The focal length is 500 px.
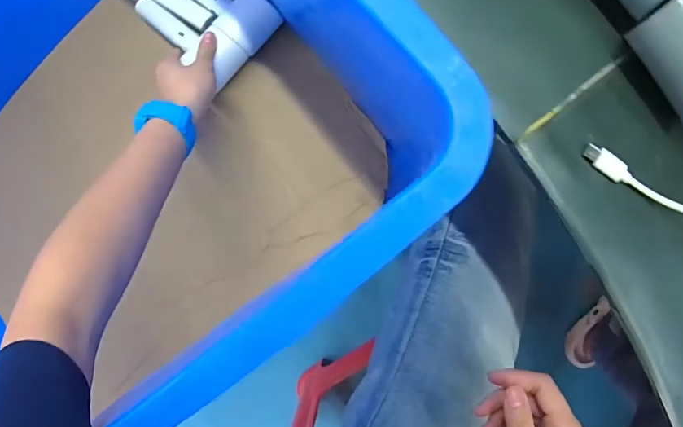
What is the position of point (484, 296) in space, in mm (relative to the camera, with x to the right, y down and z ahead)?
(132, 72, 443)

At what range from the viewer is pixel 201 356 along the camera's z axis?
0.22 metres

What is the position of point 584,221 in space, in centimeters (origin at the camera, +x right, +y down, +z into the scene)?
(12.4, 0.1, 23.4)

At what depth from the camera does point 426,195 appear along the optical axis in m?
0.20

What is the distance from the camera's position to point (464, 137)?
196mm

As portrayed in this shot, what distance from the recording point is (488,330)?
438mm

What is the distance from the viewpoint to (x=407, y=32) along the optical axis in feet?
0.64

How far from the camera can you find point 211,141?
1.759 ft

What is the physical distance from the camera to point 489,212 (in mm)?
457

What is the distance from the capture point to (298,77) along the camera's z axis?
53.0 cm

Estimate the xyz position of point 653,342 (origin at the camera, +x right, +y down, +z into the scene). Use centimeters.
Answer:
(17.0, 6.2, 22.6)

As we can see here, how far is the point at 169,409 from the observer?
0.22 meters
